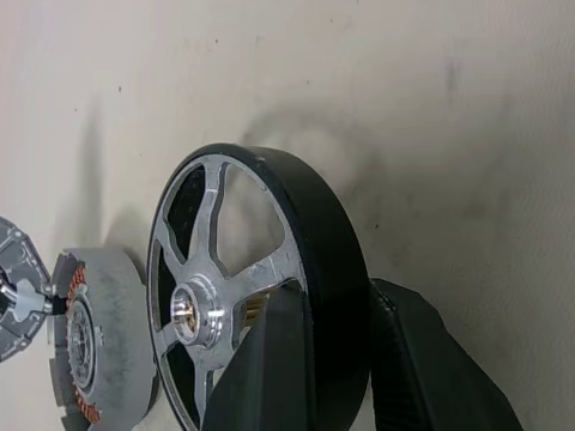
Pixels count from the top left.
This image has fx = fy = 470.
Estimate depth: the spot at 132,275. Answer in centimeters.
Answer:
Approximately 20.5 cm.
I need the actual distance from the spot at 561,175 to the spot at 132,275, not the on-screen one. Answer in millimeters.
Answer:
Best guess: 172 mm.
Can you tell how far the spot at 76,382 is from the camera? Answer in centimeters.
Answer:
I'd say 20.9 cm.
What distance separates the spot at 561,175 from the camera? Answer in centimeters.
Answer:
It's about 8.2 cm away.
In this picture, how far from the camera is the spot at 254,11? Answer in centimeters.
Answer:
15.3 cm.
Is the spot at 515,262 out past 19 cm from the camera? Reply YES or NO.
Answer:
NO.
